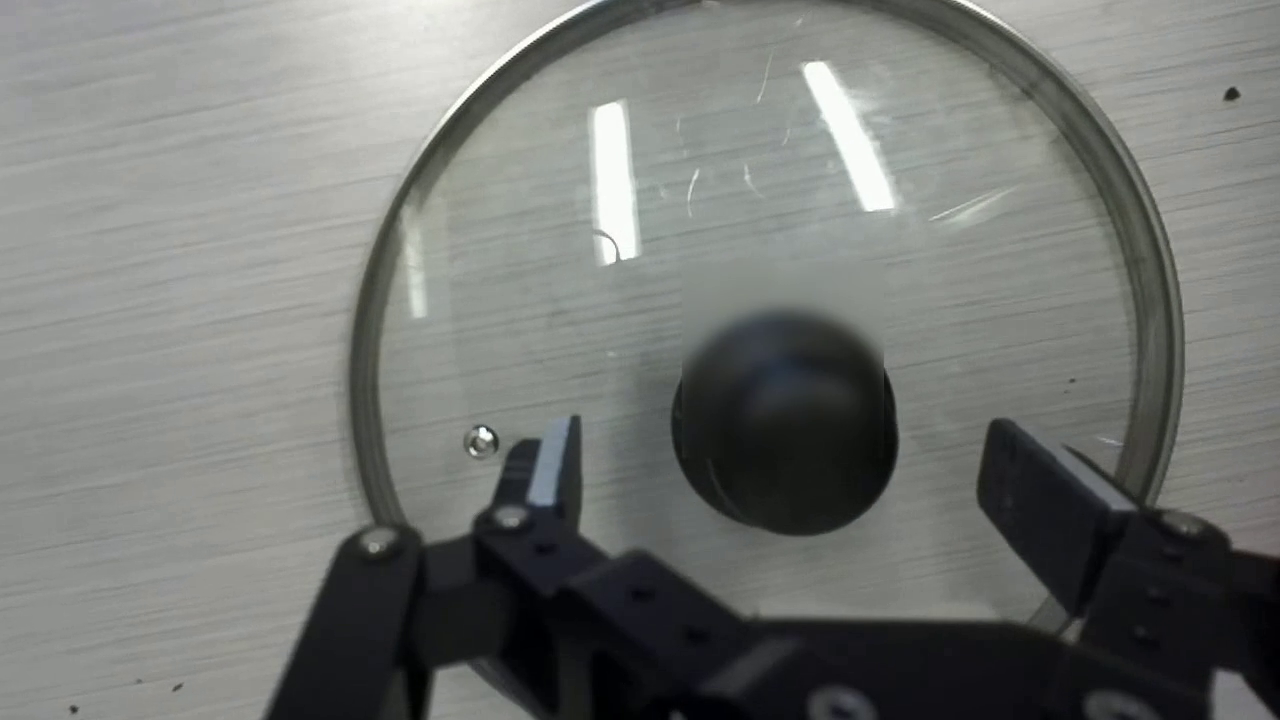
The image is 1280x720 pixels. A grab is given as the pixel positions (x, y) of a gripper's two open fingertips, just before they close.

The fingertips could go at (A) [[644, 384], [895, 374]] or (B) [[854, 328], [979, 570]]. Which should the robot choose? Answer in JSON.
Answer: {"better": "A", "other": "slips"}

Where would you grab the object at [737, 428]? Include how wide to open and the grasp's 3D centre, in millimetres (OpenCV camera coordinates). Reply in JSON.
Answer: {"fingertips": [[656, 502], [886, 317]], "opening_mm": 79, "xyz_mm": [35, 13, 197]}

